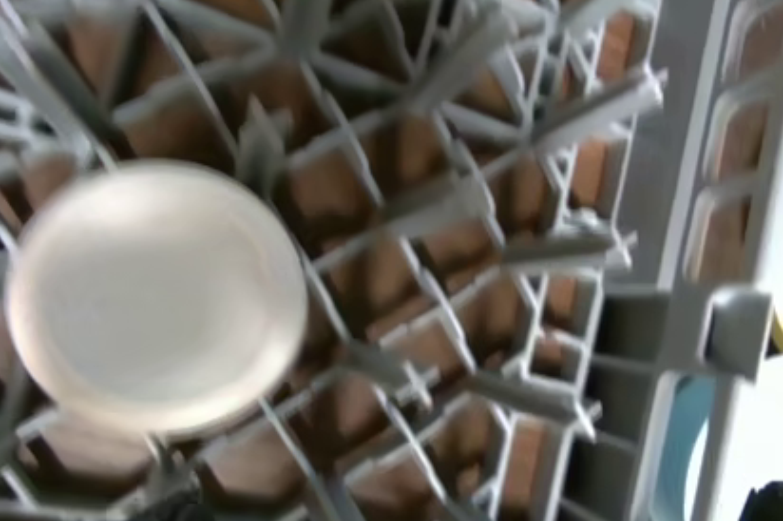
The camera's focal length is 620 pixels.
Operator: I need the width of the small white cup. Report lengths in cm. A rough figure will do. Digits only.
Robot: 6
Operator: What is the distance between the camera and the small white cup? Report lengths in cm. A rough figure will do. Digits only.
Robot: 13
